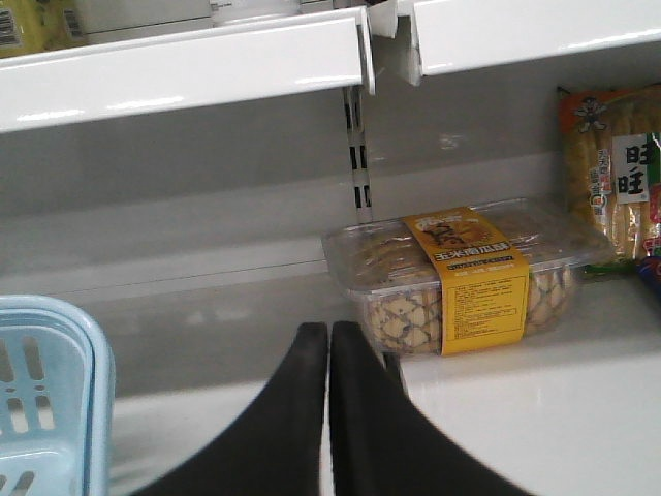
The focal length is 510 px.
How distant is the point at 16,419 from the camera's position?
1.163ft

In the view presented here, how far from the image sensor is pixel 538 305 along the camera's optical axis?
44.4 cm

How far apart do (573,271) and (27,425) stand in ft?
1.436

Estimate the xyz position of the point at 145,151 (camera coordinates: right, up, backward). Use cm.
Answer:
(-21.7, 9.6, -60.2)

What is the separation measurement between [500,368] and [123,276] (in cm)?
47.3

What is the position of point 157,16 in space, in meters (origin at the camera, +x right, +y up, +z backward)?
(-0.180, 0.227, -0.538)

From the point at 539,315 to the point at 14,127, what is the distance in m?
0.412

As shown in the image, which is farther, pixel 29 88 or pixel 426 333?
pixel 426 333

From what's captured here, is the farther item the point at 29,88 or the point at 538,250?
the point at 538,250

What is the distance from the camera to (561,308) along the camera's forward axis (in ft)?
1.510

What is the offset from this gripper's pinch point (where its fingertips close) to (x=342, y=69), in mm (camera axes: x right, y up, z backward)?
(5, 101, -101)

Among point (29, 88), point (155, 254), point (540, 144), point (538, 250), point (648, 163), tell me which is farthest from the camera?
point (155, 254)

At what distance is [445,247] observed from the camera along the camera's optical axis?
1.500ft

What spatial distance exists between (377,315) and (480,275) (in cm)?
9.3

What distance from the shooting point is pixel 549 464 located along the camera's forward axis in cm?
34.3

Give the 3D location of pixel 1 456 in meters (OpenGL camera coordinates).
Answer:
(-0.229, -0.156, -0.358)

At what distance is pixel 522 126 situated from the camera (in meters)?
0.584

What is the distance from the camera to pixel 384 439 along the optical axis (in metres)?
0.072

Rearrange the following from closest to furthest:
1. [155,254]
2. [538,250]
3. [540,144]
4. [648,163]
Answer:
[538,250]
[648,163]
[540,144]
[155,254]

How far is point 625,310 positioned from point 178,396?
42.8 cm

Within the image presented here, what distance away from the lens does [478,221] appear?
1.643 ft

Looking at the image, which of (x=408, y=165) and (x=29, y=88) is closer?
(x=29, y=88)

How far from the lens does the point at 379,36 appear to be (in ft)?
0.798

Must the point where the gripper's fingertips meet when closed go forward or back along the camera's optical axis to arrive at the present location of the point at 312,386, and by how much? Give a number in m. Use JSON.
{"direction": "back", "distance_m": 0.033}

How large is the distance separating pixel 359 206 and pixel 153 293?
0.293m

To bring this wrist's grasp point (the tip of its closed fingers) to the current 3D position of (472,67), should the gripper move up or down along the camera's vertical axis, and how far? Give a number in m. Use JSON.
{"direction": "up", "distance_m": 0.094}

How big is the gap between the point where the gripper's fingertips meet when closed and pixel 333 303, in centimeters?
47.1
